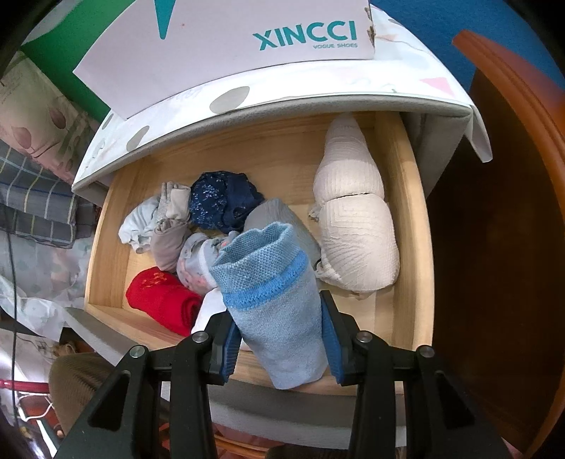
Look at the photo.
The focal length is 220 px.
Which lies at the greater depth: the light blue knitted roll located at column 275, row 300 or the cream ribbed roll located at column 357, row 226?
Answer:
cream ribbed roll
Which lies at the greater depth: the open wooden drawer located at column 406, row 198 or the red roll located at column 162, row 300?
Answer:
red roll
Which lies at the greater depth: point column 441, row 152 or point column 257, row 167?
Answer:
point column 257, row 167
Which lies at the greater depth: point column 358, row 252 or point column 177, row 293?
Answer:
point column 177, row 293
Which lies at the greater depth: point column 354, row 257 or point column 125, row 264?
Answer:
point column 125, row 264
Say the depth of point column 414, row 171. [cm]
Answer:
13.8
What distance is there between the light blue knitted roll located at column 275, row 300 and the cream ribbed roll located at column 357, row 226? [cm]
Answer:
8.9
